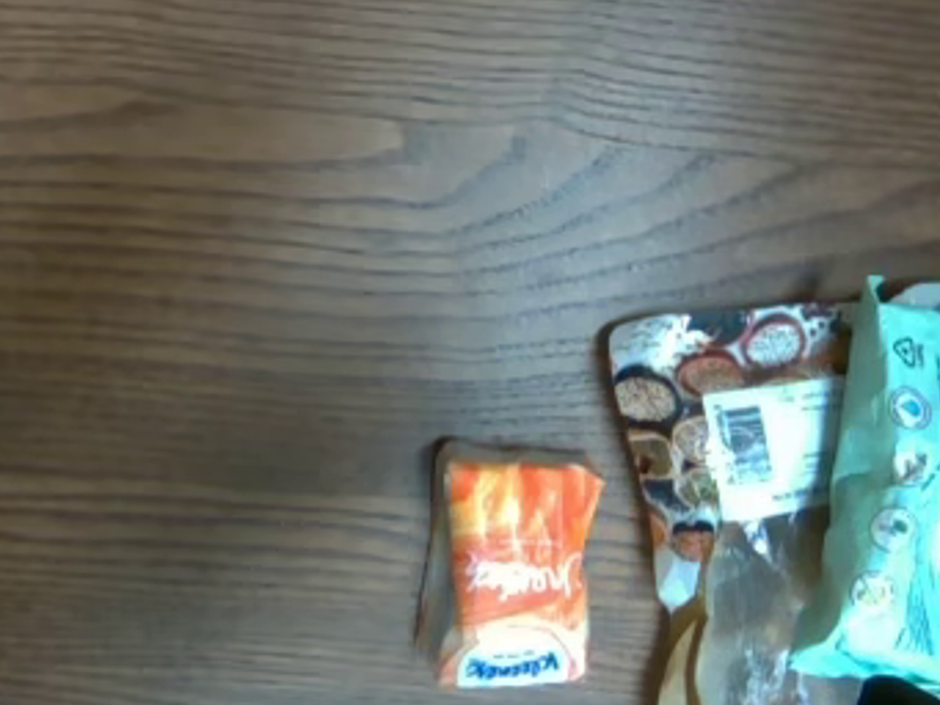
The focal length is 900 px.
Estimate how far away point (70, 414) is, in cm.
29.1
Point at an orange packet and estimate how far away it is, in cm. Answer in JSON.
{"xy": [514, 508], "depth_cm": 27.4}
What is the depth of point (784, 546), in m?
0.275
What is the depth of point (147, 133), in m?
0.280
